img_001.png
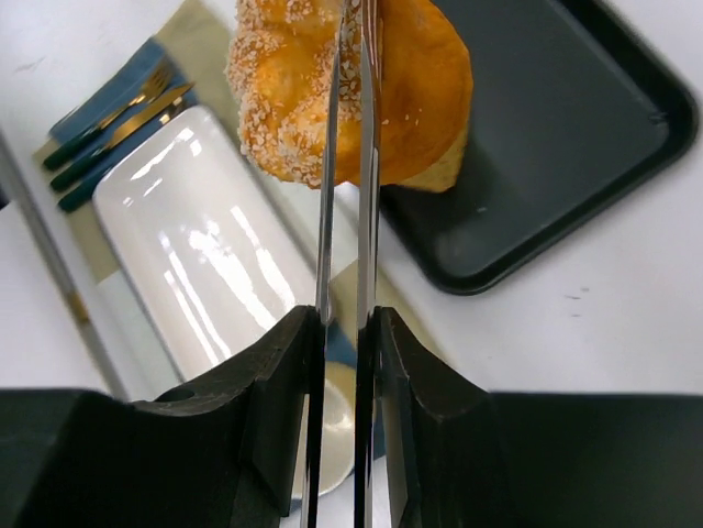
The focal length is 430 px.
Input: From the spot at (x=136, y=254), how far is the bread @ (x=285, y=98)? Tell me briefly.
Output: Somewhere around 11.0 inches.
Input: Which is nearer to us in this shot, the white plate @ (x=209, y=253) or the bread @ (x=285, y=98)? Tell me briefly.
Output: The bread, it seems.
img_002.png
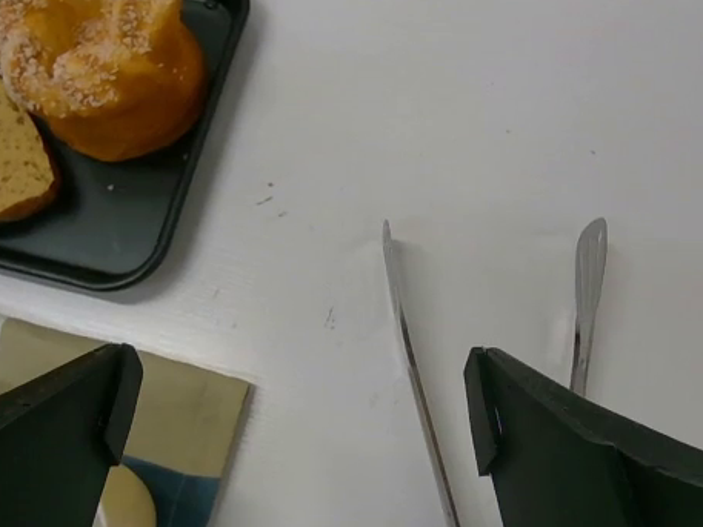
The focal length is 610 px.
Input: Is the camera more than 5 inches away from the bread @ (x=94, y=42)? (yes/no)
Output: yes
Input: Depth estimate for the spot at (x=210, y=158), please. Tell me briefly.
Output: 15.3 inches.
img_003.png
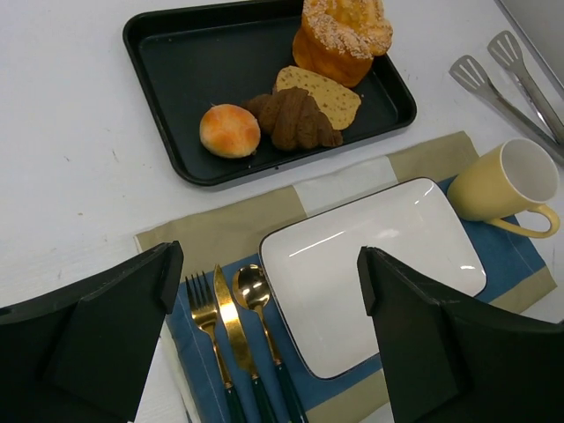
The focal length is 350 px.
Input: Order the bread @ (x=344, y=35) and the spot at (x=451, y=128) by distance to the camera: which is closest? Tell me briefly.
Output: It looks like the bread @ (x=344, y=35) is nearer.
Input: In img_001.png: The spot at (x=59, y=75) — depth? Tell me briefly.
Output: Around 18.9 inches.
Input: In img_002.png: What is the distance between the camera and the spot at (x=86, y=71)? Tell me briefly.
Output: Estimated at 12.4 inches.
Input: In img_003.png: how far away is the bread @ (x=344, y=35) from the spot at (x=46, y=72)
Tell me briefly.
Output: About 13.5 inches.
